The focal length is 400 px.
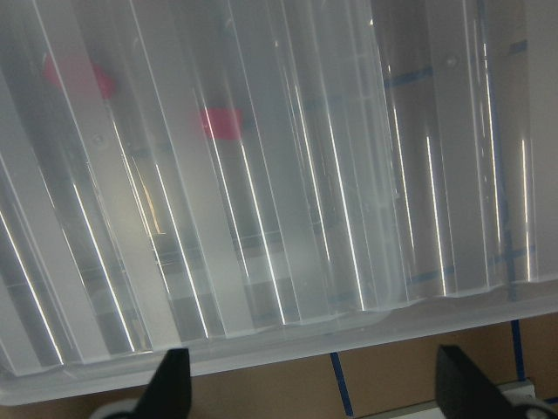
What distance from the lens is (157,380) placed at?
121 millimetres

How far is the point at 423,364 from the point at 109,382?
0.392 metres

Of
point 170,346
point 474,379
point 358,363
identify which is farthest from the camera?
point 358,363

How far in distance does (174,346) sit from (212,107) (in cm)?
20.8

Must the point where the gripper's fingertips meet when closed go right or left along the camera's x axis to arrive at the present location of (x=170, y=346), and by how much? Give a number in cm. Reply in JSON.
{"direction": "left", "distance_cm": 11.1}

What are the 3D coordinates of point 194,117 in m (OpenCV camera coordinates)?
(-0.069, -0.069, 0.313)

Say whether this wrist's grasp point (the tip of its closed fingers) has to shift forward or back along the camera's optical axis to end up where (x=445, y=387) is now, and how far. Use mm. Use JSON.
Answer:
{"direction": "back", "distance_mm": 22}

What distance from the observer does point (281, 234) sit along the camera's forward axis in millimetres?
333

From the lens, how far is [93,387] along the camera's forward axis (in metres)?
0.352

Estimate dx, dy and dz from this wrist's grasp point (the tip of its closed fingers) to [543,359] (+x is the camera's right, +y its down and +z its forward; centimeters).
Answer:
(33.9, 14.6, 38.1)

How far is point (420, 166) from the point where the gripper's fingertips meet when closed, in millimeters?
208

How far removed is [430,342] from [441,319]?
0.751 ft

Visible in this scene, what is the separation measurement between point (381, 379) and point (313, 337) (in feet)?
0.854

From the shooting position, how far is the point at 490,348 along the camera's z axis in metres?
0.535

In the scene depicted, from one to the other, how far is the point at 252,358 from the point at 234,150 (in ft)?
0.573

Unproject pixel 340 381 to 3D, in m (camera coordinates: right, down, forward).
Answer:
(0.076, 0.237, 0.545)

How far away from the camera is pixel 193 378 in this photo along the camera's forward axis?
1.781ft

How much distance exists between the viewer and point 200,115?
0.313 m

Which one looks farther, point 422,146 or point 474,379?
point 422,146

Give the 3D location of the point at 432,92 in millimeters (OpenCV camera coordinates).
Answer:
(114, -87, 308)

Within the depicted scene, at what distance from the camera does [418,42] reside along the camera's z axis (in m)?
0.299

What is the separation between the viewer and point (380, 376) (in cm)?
54.4

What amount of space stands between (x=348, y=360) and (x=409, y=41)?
0.404 m

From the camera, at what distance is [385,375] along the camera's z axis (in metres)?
0.544

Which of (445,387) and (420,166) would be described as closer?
(445,387)

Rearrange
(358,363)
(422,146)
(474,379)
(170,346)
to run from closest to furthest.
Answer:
(474,379)
(422,146)
(170,346)
(358,363)

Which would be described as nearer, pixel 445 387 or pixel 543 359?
pixel 445 387
